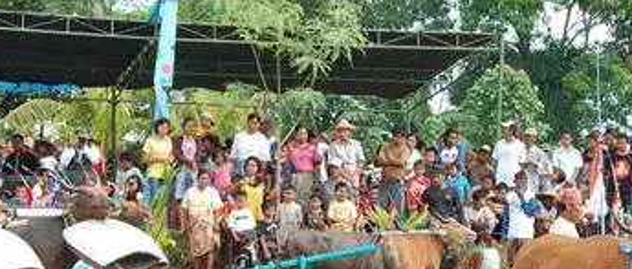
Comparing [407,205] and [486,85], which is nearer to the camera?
[407,205]

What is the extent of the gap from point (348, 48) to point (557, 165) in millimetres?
3491

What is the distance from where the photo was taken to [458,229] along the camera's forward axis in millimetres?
19169

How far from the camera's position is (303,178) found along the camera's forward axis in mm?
21203

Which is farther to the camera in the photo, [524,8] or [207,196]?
[524,8]

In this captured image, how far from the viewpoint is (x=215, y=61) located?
25.0 m

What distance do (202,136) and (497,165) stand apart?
4.32 m

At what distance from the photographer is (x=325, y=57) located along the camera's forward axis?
74.7 ft

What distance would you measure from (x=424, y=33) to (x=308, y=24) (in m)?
1.81

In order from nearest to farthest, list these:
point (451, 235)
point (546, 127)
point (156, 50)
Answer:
point (451, 235), point (156, 50), point (546, 127)

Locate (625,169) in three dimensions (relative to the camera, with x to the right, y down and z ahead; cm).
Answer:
(429, 48, 2082)

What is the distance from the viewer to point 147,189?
2093cm

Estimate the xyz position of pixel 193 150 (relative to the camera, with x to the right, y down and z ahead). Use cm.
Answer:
(-170, 23, 2104)

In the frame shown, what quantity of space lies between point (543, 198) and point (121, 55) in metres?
7.62

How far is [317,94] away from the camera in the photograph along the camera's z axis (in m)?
28.2

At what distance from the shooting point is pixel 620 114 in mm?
39453

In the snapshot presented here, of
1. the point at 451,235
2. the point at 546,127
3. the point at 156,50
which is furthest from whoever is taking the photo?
the point at 546,127

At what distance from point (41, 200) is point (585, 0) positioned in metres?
22.4

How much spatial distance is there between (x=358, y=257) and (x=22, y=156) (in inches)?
193

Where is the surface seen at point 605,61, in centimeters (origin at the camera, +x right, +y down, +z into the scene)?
(745, -189, 3879)

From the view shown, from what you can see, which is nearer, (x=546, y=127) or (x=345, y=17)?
(x=345, y=17)

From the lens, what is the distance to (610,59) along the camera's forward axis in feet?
128

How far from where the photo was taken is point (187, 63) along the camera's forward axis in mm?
25236
